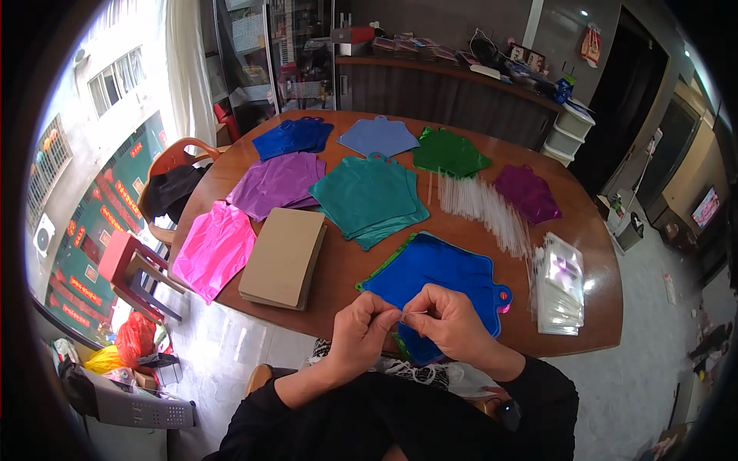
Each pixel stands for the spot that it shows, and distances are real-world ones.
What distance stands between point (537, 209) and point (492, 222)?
0.184 meters

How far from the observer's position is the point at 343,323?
24.0 centimetres

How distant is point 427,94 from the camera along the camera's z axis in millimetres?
1209

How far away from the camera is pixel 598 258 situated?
1.634ft

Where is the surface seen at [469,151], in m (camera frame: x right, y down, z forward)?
(0.255, -0.256, 0.668)

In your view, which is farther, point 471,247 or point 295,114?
point 295,114

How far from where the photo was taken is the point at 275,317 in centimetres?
35.5

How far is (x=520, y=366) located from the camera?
0.224m

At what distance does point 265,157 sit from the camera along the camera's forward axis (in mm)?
591

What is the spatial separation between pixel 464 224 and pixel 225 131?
1837 millimetres

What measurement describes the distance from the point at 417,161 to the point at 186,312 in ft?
5.114

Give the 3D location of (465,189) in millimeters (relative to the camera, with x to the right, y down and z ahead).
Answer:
(192, -108, 546)

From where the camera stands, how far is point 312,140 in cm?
64.3

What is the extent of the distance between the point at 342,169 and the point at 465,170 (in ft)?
1.073

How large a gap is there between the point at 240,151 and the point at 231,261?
42.8 centimetres

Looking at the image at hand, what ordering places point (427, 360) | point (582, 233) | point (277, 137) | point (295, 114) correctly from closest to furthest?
point (427, 360) < point (582, 233) < point (277, 137) < point (295, 114)

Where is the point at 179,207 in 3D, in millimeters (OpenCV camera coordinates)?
(-758, -98, 606)

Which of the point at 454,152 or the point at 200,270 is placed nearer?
the point at 200,270

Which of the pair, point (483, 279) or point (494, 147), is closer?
point (483, 279)

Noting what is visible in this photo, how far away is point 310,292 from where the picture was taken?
0.391 m

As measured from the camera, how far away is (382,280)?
405 millimetres

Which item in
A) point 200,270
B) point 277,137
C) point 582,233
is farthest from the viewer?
point 277,137

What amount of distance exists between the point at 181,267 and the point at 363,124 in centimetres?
67.6
